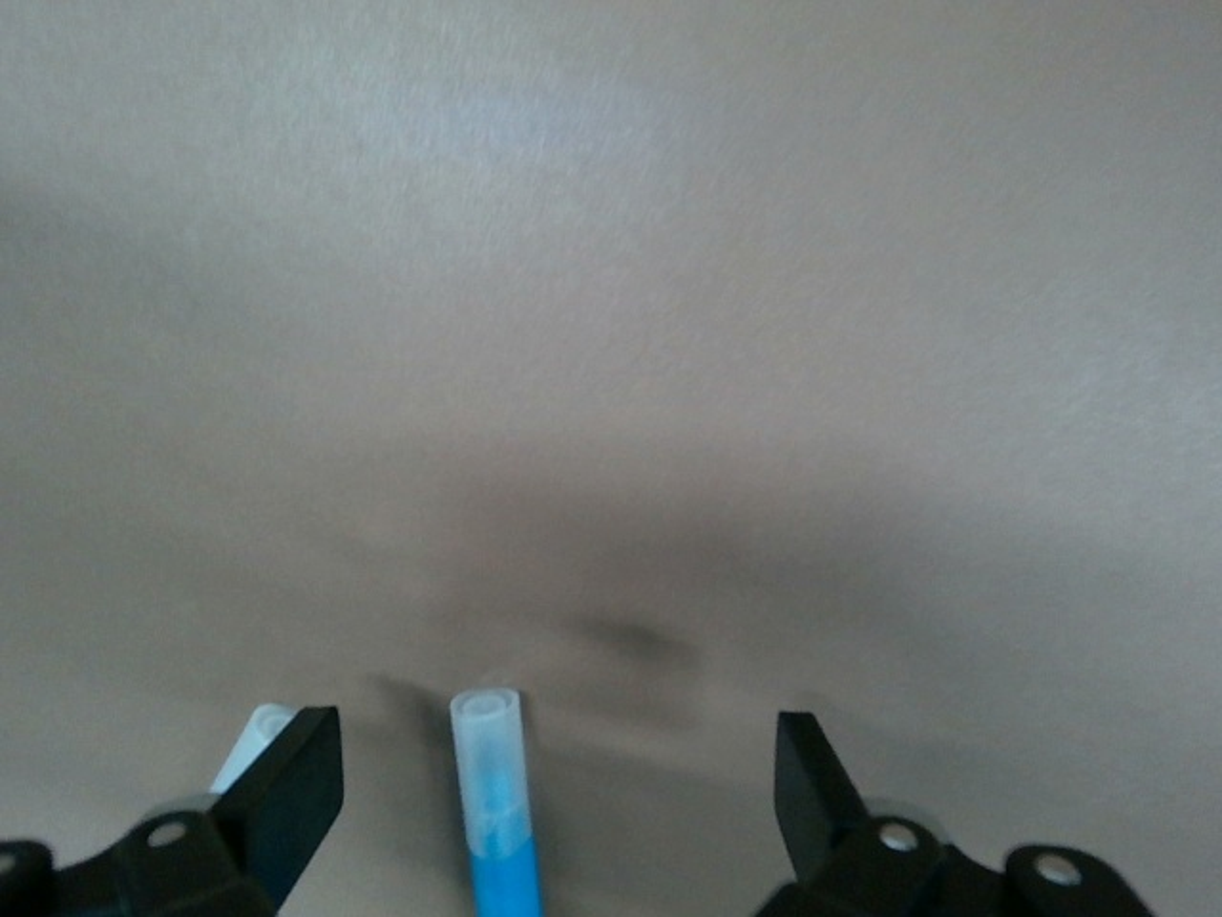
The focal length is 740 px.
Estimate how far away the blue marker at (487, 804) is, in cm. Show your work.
Physical size ≈ 1.5 cm
Edge pixels: (462, 807), (527, 801)
Size in the image = √((527 - 462)² + (807 - 801)²) = 65 px
Distance from the camera = focal length × physical size / size in the image = 740 × 1.5 / 65 = 17.1 cm
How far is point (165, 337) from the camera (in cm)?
15.9
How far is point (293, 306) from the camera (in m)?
0.157
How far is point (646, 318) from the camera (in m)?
0.156
